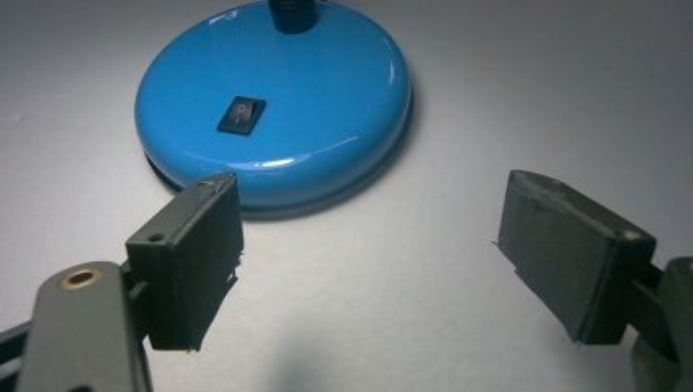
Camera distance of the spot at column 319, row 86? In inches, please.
approximately 6.5 inches

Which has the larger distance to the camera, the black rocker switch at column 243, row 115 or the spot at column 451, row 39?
the spot at column 451, row 39

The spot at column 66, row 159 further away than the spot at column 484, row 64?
no

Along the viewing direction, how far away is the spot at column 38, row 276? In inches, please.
approximately 5.7 inches

